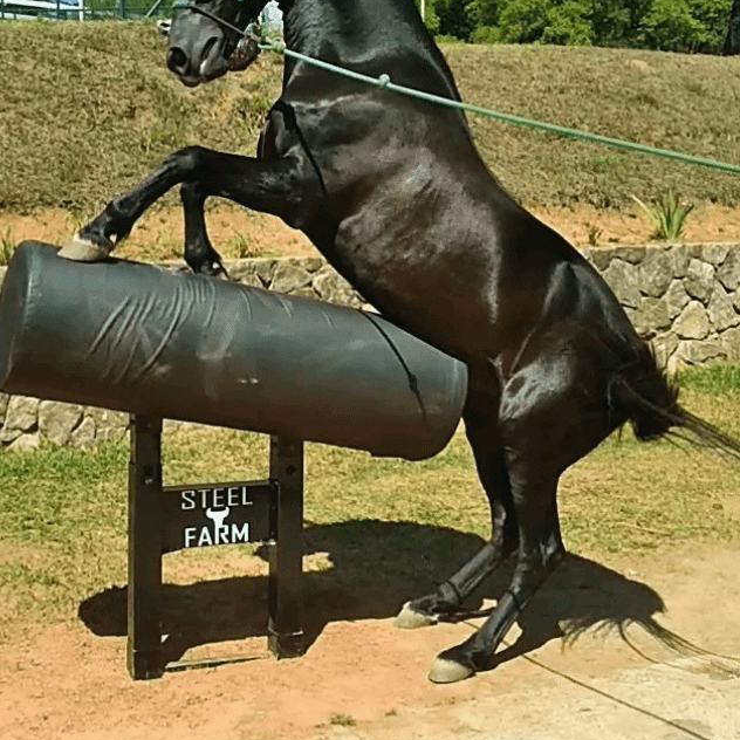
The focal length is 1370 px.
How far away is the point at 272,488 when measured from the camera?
5.19m

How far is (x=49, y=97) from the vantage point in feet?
37.6

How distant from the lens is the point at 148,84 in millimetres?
12117

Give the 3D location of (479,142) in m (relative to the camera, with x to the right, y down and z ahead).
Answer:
(1.03, -2.15, 13.03)

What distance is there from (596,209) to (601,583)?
647 cm

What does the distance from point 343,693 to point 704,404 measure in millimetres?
6006

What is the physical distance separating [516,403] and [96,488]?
307 cm

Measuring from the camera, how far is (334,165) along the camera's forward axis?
4.82 metres

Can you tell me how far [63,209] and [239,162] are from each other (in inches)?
219

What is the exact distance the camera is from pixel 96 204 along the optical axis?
10.0 meters

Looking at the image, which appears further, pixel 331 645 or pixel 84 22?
pixel 84 22

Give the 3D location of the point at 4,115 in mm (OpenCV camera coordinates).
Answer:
(-2976, -2075, 10945)

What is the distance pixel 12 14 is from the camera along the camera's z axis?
56.5 feet

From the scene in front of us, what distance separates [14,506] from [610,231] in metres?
6.60

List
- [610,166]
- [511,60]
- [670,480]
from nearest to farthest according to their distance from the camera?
[670,480] → [610,166] → [511,60]

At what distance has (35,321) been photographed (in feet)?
14.2

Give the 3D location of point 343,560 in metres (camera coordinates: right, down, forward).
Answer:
(-0.13, 0.91, 6.55)

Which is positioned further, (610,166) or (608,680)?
(610,166)

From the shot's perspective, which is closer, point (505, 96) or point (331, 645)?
point (331, 645)

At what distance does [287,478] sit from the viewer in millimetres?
5194

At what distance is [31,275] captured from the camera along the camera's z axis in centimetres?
435

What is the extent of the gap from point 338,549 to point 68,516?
138cm

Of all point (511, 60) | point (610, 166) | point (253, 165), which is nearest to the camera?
point (253, 165)
